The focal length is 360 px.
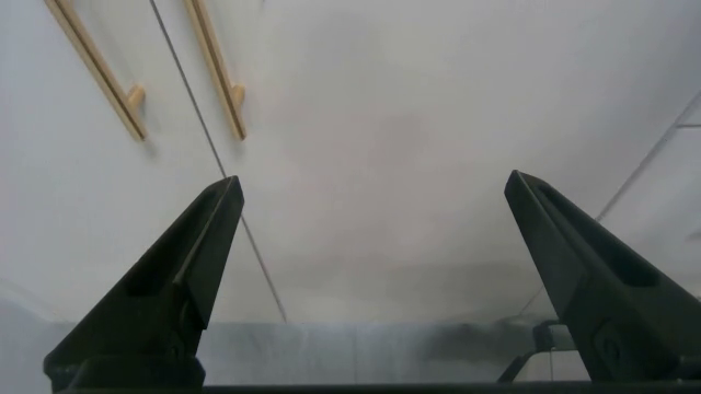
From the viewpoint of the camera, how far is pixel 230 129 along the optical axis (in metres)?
0.282

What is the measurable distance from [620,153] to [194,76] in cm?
35.3

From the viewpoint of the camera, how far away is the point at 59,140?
0.942 ft

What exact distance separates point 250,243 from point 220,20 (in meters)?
0.255

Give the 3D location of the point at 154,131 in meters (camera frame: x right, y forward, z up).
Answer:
(-0.156, 0.281, 0.056)

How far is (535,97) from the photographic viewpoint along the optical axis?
0.261 metres

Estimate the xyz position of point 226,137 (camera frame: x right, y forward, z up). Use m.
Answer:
(-0.101, 0.287, 0.052)

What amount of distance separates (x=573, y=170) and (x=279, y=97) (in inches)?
10.50

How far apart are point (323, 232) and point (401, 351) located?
0.429 meters

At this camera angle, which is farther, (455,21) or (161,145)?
(161,145)

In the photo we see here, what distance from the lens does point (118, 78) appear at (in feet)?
0.799

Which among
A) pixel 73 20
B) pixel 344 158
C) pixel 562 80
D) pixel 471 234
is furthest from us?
pixel 471 234

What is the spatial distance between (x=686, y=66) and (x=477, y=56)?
0.486 ft

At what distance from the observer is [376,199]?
0.351 meters

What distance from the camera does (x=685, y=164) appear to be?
0.319 m

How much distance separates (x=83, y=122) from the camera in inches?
10.76

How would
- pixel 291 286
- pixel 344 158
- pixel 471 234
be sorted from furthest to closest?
1. pixel 291 286
2. pixel 471 234
3. pixel 344 158

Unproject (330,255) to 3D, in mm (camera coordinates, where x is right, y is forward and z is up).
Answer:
(-25, 432, -65)

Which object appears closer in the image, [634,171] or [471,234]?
[634,171]

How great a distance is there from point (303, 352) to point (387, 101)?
22.03 inches

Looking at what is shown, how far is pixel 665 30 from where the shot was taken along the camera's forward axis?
22.3 cm

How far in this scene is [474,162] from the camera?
0.312 meters

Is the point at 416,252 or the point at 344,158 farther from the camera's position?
the point at 416,252
